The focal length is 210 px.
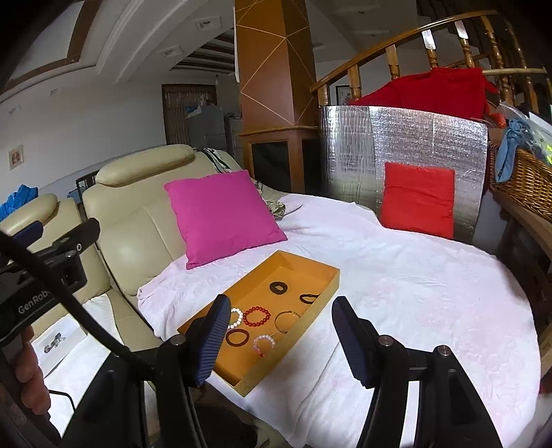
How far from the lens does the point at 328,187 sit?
1.319 m

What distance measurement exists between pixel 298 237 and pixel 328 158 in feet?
2.172

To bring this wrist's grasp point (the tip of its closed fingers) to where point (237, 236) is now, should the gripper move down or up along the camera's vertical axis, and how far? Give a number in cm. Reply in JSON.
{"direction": "up", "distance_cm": 6.0}

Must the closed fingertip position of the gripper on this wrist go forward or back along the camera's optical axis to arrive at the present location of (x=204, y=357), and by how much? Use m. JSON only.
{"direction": "back", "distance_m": 0.057}

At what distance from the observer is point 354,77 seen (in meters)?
0.918

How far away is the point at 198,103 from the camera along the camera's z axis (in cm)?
401.5

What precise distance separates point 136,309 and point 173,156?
0.712m

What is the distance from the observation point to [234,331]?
0.449 metres

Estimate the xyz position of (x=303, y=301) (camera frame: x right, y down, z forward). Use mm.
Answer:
(60, 143, 509)

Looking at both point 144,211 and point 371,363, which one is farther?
point 144,211

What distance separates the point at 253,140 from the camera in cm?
120.7

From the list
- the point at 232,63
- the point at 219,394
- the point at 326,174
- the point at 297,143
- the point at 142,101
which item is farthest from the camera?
the point at 232,63

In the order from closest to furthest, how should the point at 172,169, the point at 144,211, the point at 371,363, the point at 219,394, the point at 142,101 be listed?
the point at 371,363 → the point at 219,394 → the point at 144,211 → the point at 172,169 → the point at 142,101

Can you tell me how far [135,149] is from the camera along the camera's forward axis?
3.260 m

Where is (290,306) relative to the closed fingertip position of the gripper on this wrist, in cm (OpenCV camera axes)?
(2.5, 11.9, 37.3)

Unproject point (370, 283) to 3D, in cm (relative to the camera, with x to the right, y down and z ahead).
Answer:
(25.2, 11.3, 54.6)

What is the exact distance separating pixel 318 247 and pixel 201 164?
0.776 metres

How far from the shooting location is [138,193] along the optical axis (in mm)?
760

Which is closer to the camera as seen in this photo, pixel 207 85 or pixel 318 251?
pixel 318 251

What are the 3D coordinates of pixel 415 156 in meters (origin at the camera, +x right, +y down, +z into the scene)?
(0.740, -0.468, 0.912)

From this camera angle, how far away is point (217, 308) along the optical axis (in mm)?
102

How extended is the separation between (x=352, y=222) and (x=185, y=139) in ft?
15.638

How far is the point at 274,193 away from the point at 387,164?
669 millimetres

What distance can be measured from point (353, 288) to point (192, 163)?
97.4 centimetres

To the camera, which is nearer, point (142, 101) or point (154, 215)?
point (154, 215)

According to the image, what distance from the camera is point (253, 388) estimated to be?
33.5 centimetres

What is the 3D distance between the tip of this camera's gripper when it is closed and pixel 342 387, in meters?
0.314
